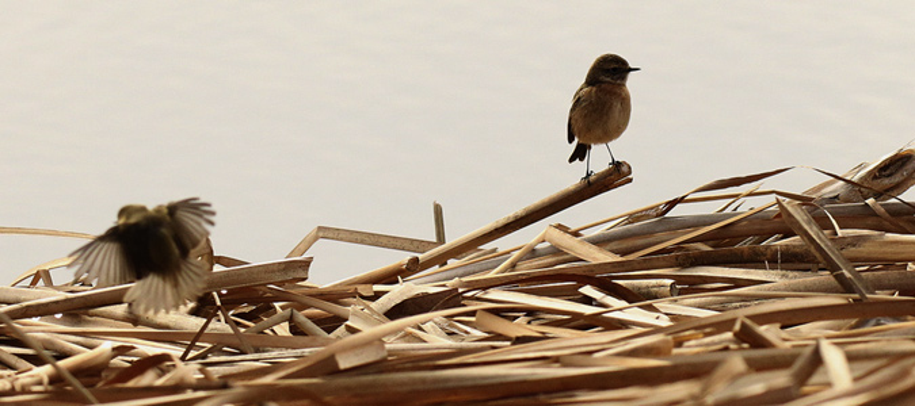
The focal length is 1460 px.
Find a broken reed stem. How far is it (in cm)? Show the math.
Position in the image: (506, 223)
Opposite edges: (332, 283), (631, 169)
Size in the image = √((631 − 332)² + (283 − 169)²) = 320 px
True size ≈ 32.0 cm
Depth = focal length × true size / size in the image = 1460 × 32.0 / 320 = 146.0 cm
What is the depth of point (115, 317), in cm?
132.4
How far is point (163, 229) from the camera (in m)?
0.96
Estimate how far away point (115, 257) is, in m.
0.98
